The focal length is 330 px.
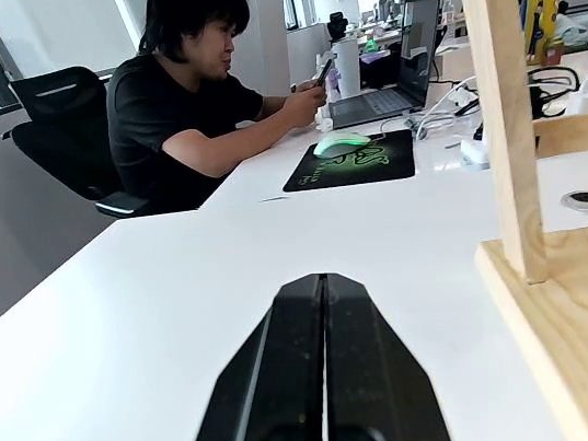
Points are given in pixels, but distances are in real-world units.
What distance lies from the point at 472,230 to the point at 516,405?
0.729 feet

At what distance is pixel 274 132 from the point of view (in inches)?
36.26

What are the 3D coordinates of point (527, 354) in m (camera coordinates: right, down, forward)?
(0.170, 0.097, 0.220)

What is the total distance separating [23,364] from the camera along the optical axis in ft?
1.181

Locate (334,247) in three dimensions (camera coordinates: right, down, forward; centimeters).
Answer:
(5.2, 3.5, 41.8)

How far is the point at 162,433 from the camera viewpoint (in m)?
0.245

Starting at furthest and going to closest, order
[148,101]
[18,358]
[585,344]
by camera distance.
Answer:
[148,101]
[18,358]
[585,344]

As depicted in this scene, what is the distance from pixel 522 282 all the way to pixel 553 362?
7.9cm

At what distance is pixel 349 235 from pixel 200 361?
236 millimetres

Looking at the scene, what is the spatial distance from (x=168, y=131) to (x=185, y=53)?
226 mm

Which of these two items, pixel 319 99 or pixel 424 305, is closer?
pixel 424 305

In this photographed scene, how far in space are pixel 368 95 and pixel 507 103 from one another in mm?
1004

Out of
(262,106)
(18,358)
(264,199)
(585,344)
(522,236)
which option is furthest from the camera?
(262,106)

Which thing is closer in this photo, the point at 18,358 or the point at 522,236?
the point at 522,236

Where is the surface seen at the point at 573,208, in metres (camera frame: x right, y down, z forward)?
(0.323, -0.015, 0.365)

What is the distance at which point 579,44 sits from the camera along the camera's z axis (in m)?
1.049

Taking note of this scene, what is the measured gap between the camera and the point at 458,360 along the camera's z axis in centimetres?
23.4

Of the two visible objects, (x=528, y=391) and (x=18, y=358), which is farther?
(x=18, y=358)

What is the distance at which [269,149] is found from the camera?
2.978 feet

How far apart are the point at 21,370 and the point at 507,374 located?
0.462 metres

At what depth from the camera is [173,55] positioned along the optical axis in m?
0.956

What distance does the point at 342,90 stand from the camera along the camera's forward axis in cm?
123.4

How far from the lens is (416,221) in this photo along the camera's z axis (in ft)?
1.397
